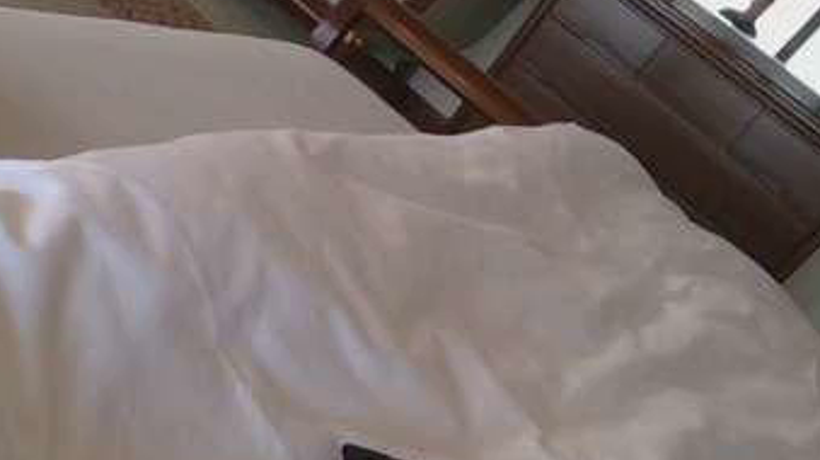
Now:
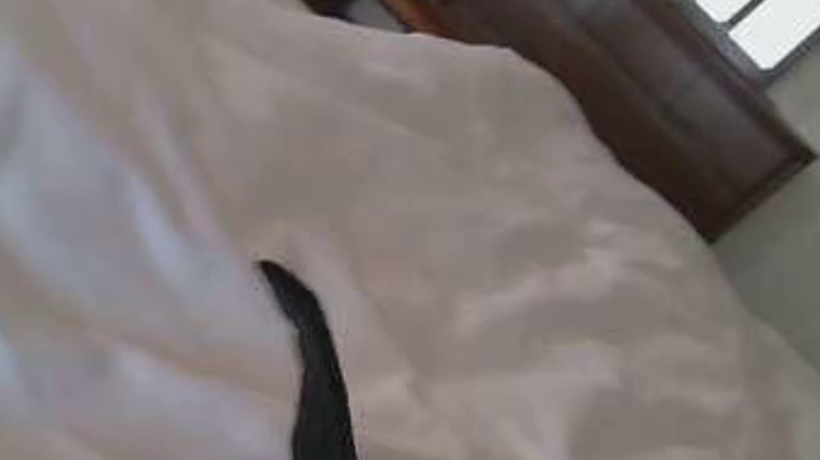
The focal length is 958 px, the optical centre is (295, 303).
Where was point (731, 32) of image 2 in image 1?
[788, 63]
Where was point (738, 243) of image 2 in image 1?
[815, 274]
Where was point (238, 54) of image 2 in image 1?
[373, 193]
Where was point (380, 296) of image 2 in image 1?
[505, 373]
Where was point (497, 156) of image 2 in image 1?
[577, 233]
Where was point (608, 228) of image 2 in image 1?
[682, 283]
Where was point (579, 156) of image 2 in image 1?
[649, 215]
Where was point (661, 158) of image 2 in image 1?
[730, 196]
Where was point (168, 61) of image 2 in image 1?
[335, 215]
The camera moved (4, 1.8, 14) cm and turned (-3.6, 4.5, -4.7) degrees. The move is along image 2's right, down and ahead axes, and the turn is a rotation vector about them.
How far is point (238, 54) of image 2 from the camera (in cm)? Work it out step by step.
In image 1: (373, 193)
Lens distortion: small
Corrected for the turn = (373, 193) rotated by (3.6, -4.5, 4.7) degrees = (309, 136)
Shift in y = 136 − 54 = 82 px
Pixels from centre = 136 − 303 = -167 px
Depth = (focal length × move down − pixels from centre × move ahead) ÷ shift = (958 × 1.8 − (-167) × 14) ÷ 82 = (1724.4 − (-2338)) ÷ 82 = 4062.4 ÷ 82 = 49.5 cm
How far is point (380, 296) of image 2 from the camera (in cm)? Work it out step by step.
In image 1: (505, 373)
Lens distortion: small
Corrected for the turn = (505, 373) rotated by (3.6, -4.5, 4.7) degrees = (423, 326)
Shift in x = 423 − 380 = 43 px
Pixels from centre = 423 − 295 = 128 px
Depth = (focal length × move right − pixels from centre × move ahead) ÷ shift = (958 × 4 − 128 × 14) ÷ 43 = (3832 − 1792) ÷ 43 = 2040 ÷ 43 = 47.4 cm
